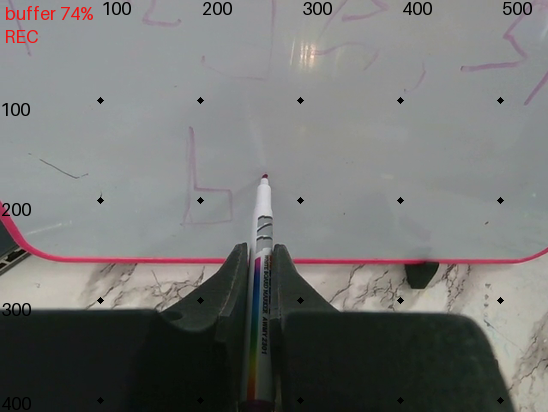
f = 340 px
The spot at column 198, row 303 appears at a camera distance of 3.3 inches.
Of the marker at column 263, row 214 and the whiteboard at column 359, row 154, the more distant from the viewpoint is the whiteboard.
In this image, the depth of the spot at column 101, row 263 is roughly 9.9 inches.
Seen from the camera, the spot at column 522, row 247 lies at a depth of 11.3 inches.
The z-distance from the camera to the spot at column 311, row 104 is 6.7 inches.
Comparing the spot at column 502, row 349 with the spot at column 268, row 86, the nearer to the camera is the spot at column 268, row 86.
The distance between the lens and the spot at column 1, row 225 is 9.2 inches.
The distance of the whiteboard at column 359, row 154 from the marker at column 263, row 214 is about 2.9 inches.
